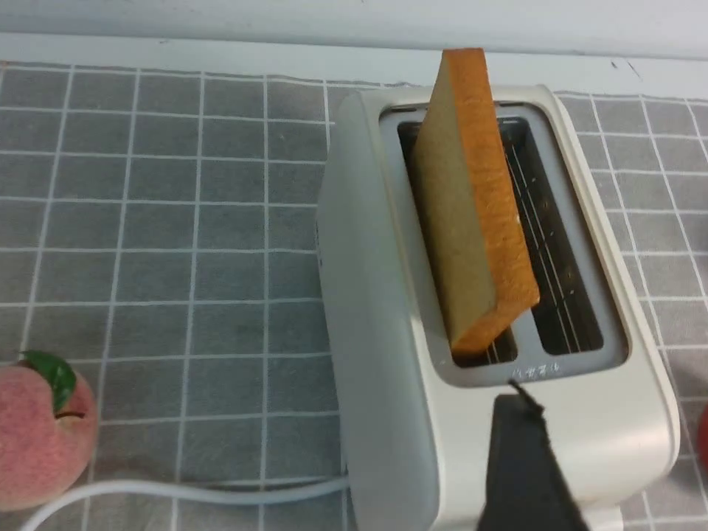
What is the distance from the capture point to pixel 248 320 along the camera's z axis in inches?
17.81

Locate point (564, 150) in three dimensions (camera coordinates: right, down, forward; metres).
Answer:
(0.110, -0.060, 0.345)

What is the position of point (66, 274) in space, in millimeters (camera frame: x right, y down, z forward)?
(-188, 6, 450)

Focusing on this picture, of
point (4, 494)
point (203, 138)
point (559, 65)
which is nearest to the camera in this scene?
point (4, 494)

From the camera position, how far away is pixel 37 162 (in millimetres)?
488

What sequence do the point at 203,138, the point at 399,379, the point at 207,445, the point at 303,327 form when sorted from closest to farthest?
the point at 399,379 → the point at 207,445 → the point at 303,327 → the point at 203,138

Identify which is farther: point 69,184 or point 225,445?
point 69,184

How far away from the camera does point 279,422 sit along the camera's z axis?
0.422 m

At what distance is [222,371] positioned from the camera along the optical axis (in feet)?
1.418

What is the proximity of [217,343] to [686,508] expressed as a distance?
12.90 inches

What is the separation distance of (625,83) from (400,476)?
1.553ft

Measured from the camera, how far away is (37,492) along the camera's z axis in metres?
0.341

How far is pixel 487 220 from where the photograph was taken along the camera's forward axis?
25.7cm

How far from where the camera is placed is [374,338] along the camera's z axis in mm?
308

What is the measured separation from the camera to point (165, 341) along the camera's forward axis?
437mm

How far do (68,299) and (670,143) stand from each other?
0.504 m

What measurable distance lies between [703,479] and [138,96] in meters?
0.497

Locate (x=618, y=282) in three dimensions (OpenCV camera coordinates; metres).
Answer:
(0.124, 0.008, 0.308)

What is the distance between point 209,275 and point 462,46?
1.068 feet

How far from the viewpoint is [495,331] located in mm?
276

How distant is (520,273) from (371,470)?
0.487 ft

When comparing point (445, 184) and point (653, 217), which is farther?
point (653, 217)
